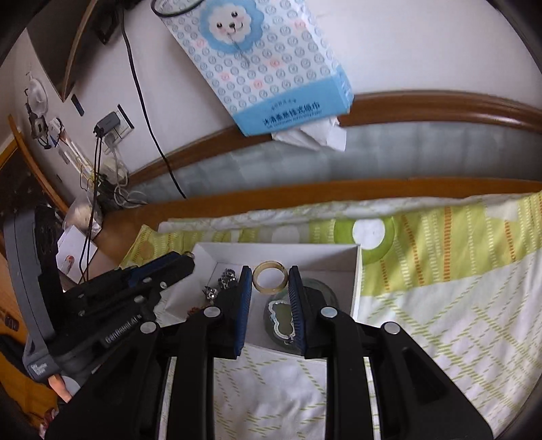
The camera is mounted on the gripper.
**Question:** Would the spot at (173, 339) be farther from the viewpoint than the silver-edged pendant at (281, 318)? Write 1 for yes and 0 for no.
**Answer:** 0

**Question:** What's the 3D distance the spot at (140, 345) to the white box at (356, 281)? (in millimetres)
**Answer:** roughly 137 millimetres

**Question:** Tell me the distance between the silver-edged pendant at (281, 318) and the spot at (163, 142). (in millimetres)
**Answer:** roughly 469 millimetres

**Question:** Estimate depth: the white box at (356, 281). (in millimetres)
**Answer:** roughly 137 millimetres

